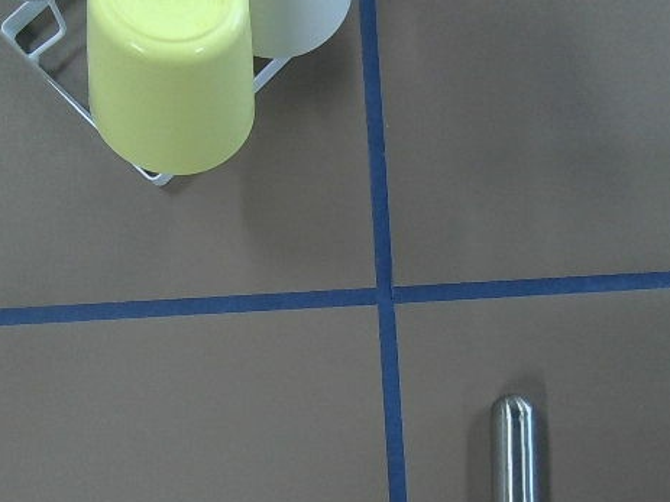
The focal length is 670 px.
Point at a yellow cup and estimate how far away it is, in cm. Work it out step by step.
Position in the image: (168, 22)
Edge pixels: (88, 64), (252, 64)
Size in pixels = 252 - 88 = 164 px
Physical size: about 6.3 cm
Depth = focal length * physical size / size in pixels = 670 * 6.3 / 164 = 25.7 cm
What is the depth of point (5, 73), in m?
0.400
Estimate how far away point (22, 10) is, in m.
0.392
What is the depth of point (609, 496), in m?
0.381
